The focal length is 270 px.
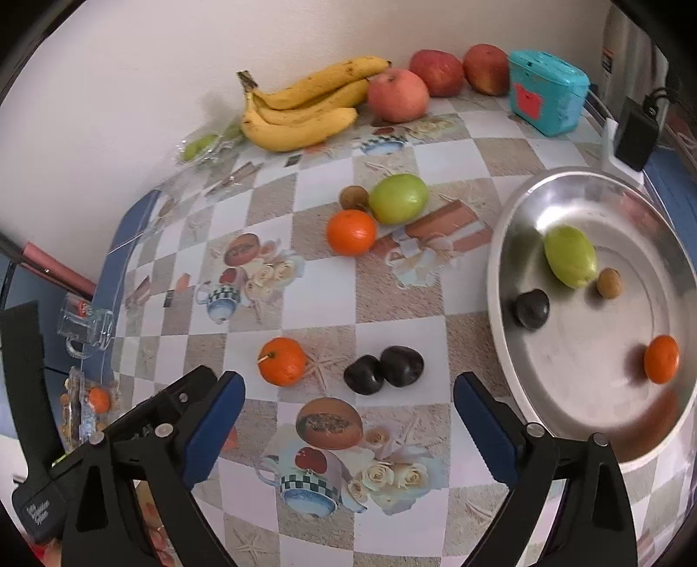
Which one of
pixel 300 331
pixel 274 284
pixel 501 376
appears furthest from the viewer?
pixel 274 284

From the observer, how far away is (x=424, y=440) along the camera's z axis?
0.154 meters

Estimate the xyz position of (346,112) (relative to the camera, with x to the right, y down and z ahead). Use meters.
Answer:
(-0.002, -0.222, 0.261)

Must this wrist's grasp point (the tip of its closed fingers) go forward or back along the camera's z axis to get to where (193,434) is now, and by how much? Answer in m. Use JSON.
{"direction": "back", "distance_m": 0.066}

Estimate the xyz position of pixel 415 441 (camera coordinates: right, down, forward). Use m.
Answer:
(0.045, 0.094, 0.156)

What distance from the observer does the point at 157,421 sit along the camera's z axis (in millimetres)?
91

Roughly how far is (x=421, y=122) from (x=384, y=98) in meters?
0.053

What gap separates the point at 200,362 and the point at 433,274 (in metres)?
0.238

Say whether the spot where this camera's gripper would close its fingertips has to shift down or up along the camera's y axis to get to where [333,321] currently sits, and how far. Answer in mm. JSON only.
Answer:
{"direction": "up", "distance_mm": 20}

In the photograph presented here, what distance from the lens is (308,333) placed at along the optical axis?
211 millimetres

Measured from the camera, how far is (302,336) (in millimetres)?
212

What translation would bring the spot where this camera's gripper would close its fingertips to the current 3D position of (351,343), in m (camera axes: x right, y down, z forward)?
(0.002, -0.004, 0.067)

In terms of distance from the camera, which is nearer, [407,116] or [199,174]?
[407,116]

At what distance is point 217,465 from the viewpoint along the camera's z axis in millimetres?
194

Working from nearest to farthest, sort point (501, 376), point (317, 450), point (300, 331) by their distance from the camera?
point (501, 376) → point (317, 450) → point (300, 331)

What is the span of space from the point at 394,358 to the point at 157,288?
0.352 meters

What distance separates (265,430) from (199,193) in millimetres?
377

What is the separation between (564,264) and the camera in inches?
5.29

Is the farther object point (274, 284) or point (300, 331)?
point (274, 284)

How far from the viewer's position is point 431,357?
0.173 metres

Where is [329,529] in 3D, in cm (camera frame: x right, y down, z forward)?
(-1.4, 17.4, 14.7)

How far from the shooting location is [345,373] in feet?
0.566

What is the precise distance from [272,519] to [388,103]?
0.419 meters

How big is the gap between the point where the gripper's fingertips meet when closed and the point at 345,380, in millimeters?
46

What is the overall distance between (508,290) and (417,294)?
6.6cm

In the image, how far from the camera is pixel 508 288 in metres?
0.153
